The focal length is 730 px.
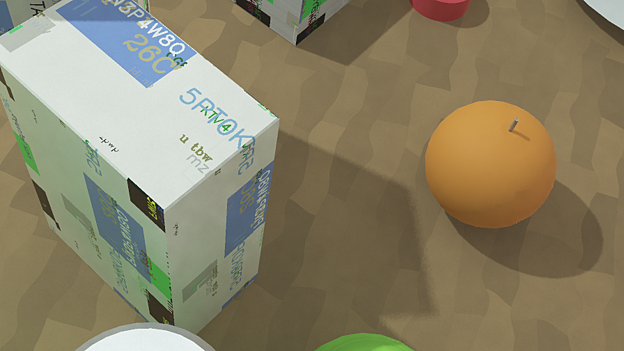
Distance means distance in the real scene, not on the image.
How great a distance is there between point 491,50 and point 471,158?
16.3 centimetres

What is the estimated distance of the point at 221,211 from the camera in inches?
12.08

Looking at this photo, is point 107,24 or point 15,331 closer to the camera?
point 107,24

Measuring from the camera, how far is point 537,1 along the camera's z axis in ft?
1.88

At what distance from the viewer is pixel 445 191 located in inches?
16.58

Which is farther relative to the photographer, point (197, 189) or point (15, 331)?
point (15, 331)

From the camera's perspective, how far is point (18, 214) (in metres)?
0.42

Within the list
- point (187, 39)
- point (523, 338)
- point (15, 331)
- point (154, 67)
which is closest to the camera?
point (154, 67)

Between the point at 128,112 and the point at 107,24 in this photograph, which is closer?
the point at 128,112

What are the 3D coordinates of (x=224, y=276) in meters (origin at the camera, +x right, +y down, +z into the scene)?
(-0.044, 0.051, 0.369)

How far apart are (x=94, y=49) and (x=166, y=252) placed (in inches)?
3.44

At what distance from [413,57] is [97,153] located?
306 millimetres

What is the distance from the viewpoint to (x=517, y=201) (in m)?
0.41

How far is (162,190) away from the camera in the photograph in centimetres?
26.6

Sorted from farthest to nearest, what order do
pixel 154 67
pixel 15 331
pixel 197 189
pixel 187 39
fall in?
pixel 187 39 > pixel 15 331 > pixel 154 67 > pixel 197 189

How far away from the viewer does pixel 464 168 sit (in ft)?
1.34

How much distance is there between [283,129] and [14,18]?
0.621 ft

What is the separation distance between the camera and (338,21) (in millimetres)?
536

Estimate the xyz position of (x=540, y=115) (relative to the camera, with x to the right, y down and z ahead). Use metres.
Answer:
(0.160, -0.042, 0.512)

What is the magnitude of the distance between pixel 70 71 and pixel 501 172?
233mm

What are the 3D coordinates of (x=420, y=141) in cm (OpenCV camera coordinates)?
(7.2, -2.2, 48.7)

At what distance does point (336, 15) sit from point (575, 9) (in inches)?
7.61

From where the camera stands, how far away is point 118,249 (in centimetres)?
34.2
